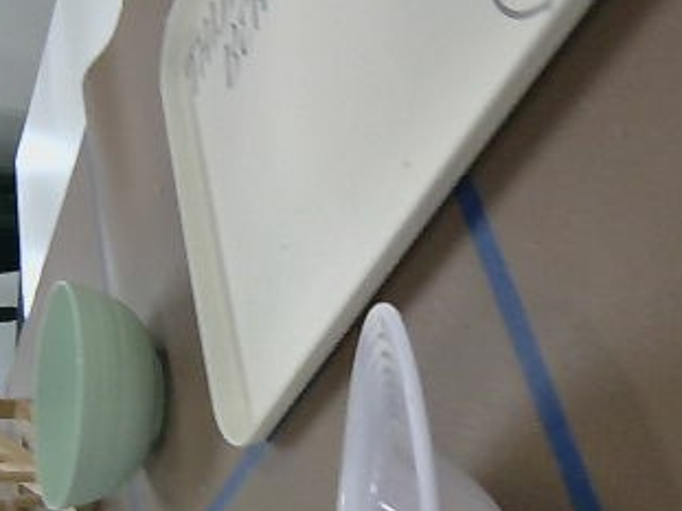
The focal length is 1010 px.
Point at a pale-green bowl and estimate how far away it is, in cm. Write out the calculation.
Position in the image: (97, 402)
Edge pixels: (98, 290), (98, 498)
Apparent size = 498 - 290 = 208 px
Physical size ≈ 11.9 cm
Depth = focal length * physical size / apparent size = 1010 * 11.9 / 208 = 57.8 cm
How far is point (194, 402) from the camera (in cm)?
54.6
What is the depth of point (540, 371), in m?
0.286
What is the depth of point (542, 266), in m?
0.288
